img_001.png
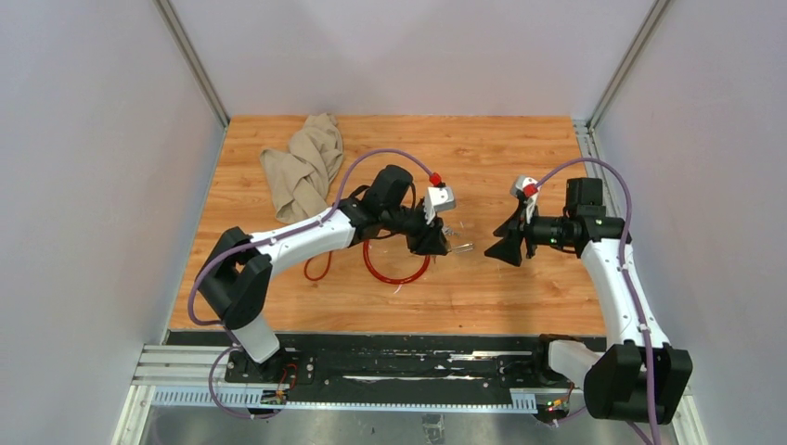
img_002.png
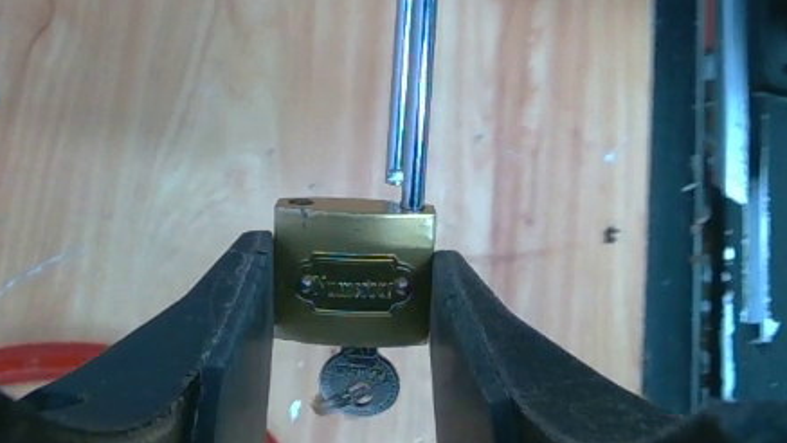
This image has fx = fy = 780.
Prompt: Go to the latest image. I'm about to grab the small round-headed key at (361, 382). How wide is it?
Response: roughly 1.6 centimetres

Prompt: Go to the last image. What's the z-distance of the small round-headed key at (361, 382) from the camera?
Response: roughly 15.2 centimetres

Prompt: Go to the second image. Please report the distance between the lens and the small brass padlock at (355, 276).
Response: roughly 14.1 centimetres

